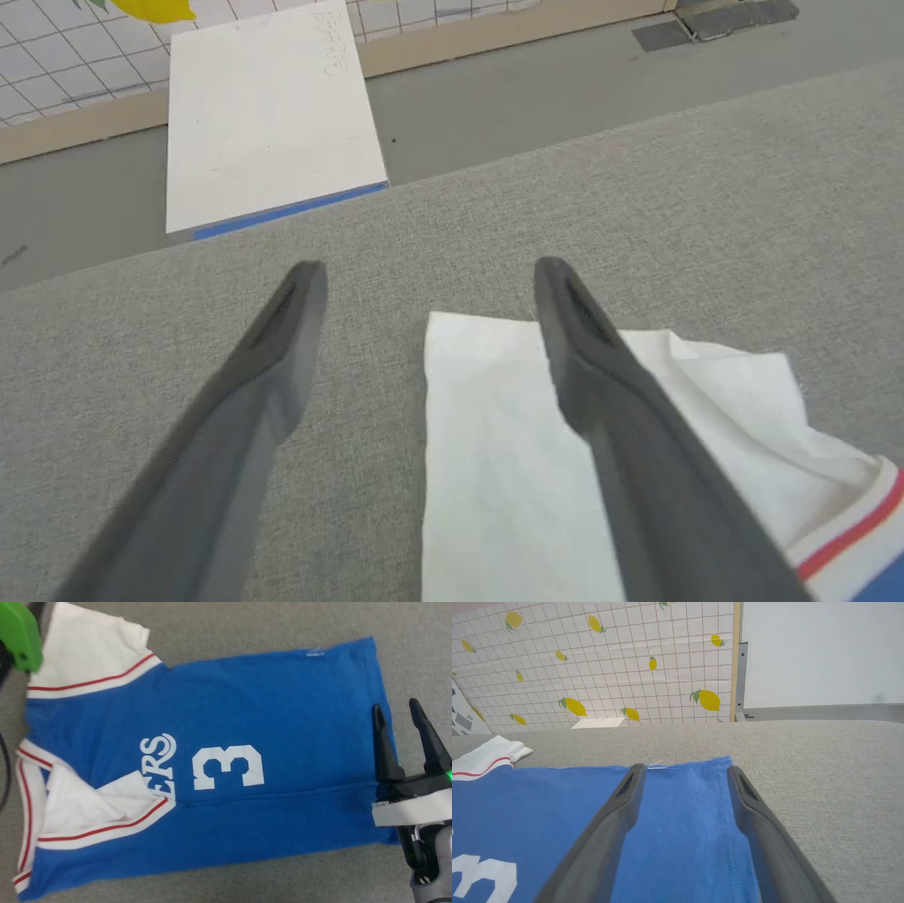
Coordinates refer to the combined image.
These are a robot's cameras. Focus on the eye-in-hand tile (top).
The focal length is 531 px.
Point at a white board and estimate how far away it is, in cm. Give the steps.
Pixel: (268, 111)
Edge pixels: (167, 141), (367, 93)
Apparent size = sqrt((367 - 167)^2 + (141 - 93)^2) = 206 px
True size: about 22.0 cm
Depth = focal length * true size / apparent size = 531 * 22.0 / 206 = 56.7 cm
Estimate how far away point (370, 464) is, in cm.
18.1
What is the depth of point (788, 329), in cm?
18.9
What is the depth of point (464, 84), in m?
0.752
